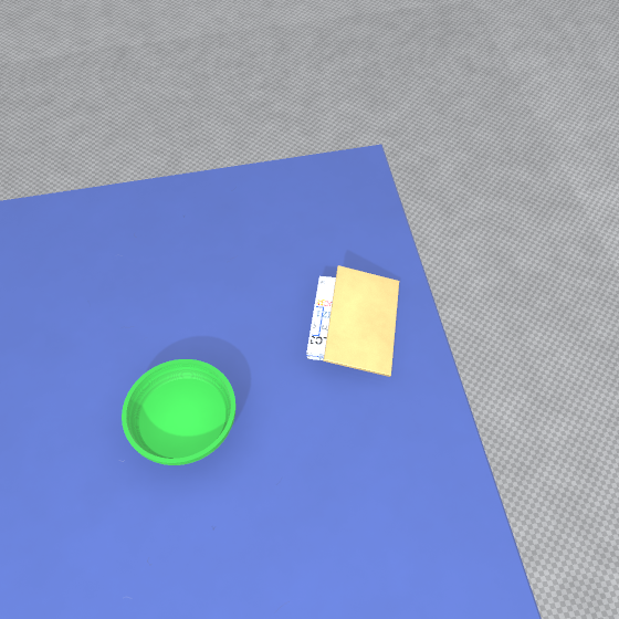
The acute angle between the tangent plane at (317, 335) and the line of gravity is 90°.
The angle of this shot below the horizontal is 56°.
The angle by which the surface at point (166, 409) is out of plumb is 90°.
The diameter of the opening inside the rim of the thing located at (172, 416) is 101 millimeters.
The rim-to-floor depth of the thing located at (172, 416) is 19 millimeters.
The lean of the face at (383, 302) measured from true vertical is 75°.
